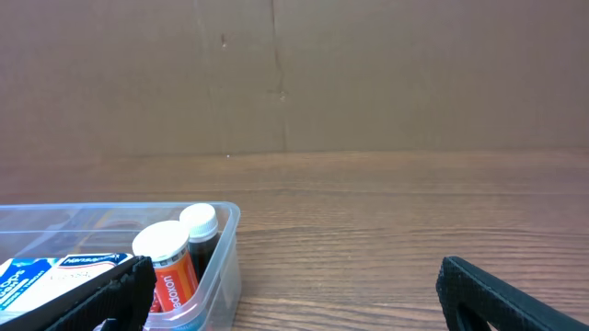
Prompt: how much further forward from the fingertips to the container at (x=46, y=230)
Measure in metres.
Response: Roughly 0.199 metres.

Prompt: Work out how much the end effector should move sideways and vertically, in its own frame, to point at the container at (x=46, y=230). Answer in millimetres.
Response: Left 278 millimetres, then down 135 millimetres.

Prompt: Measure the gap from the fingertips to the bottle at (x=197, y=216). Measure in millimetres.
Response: Roughly 177 millimetres.

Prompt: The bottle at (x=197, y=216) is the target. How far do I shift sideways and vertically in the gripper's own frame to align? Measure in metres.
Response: Left 0.081 metres, then down 0.074 metres.

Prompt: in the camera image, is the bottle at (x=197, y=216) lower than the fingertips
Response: No.

